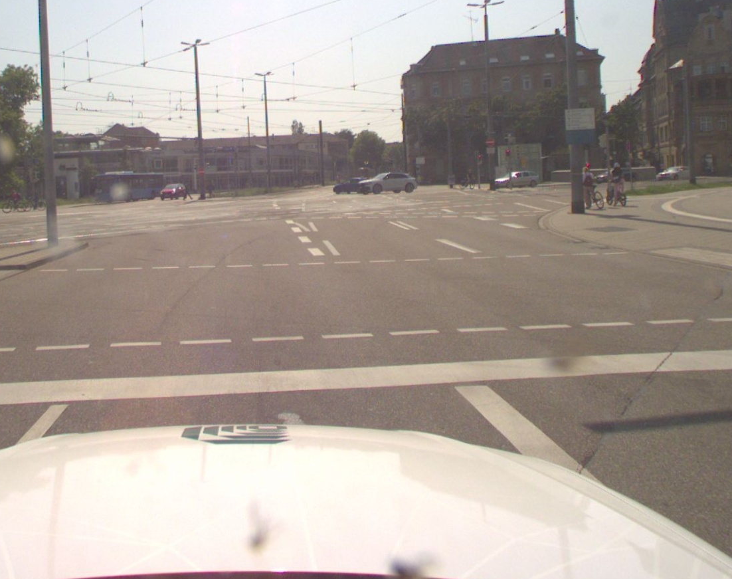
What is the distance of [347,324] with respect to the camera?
722cm

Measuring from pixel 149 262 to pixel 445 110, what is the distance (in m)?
72.5

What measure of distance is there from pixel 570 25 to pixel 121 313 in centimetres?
2203

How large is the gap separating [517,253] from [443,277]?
159 inches

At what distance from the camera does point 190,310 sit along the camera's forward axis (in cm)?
774

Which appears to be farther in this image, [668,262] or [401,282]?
[668,262]

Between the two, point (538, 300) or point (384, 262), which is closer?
point (538, 300)

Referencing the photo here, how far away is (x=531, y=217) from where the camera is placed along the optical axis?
24250mm

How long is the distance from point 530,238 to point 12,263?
1233 cm

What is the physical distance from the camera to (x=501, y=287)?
9800 millimetres

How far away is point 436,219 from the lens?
23.7 m

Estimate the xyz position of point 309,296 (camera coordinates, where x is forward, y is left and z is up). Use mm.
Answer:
(8718, 803, -93)

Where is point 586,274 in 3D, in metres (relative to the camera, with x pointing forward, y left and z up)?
(11.20, -3.32, 0.30)

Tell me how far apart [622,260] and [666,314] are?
203 inches

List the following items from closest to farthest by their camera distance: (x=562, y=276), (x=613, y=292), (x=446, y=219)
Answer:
(x=613, y=292), (x=562, y=276), (x=446, y=219)

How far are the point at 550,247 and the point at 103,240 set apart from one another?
11.1m

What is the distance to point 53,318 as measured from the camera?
280 inches

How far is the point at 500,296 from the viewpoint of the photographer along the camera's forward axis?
9.08m

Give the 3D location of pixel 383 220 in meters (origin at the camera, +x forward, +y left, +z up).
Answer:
(23.65, -0.50, 2.46)

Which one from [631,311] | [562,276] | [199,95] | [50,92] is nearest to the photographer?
[631,311]

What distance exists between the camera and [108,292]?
8.93 m

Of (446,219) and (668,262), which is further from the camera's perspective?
(446,219)

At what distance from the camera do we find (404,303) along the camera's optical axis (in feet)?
27.8
